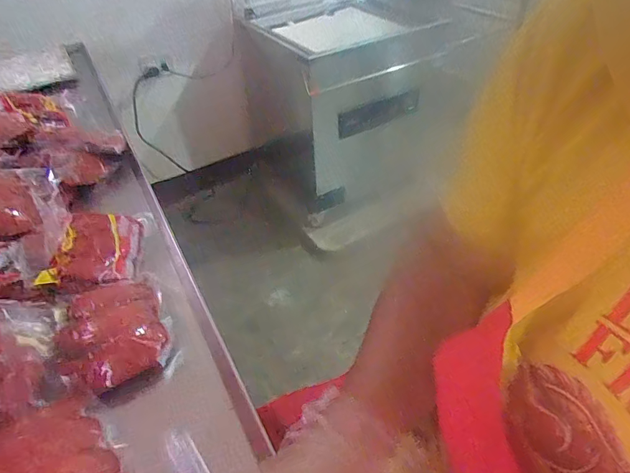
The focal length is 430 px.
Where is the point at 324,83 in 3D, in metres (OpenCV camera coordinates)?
(0.029, -0.453, 1.273)

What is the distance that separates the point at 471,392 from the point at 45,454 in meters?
0.32

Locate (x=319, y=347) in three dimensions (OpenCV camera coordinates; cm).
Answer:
(1.4, 34.5, 133.3)

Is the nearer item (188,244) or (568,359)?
(568,359)

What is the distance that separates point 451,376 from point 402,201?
53.43 inches

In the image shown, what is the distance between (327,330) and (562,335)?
117.3 centimetres

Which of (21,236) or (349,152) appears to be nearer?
(21,236)

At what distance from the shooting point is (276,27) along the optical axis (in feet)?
5.11

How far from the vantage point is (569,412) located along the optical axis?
250 mm

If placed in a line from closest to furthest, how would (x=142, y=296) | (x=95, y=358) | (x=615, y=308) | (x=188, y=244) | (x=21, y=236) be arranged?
(x=615, y=308) → (x=95, y=358) → (x=142, y=296) → (x=21, y=236) → (x=188, y=244)

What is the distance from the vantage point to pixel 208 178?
1.80 m

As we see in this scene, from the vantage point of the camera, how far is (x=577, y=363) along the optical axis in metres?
0.25

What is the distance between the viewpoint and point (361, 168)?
5.054 ft

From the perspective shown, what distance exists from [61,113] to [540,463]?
844 mm

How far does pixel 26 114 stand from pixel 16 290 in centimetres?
42.5

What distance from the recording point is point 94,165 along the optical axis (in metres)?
0.66

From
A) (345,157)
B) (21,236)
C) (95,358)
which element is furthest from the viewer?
(345,157)

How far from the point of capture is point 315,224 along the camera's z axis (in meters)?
1.55

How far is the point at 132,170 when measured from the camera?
0.69 m

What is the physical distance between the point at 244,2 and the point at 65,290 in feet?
4.46

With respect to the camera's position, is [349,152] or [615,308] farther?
[349,152]

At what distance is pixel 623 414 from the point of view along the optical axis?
228mm

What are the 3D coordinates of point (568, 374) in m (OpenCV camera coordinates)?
(0.151, 0.082, 0.255)
